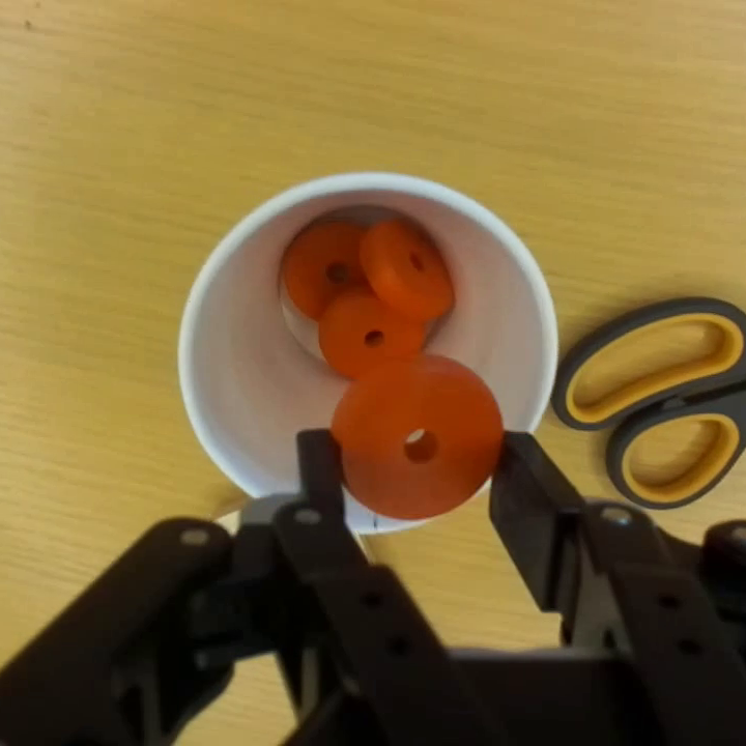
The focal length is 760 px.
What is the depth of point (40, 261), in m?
0.293
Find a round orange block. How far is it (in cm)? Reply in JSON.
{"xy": [417, 418], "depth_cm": 16.2}
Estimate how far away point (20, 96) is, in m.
0.275
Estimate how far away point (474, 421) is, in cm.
16.3
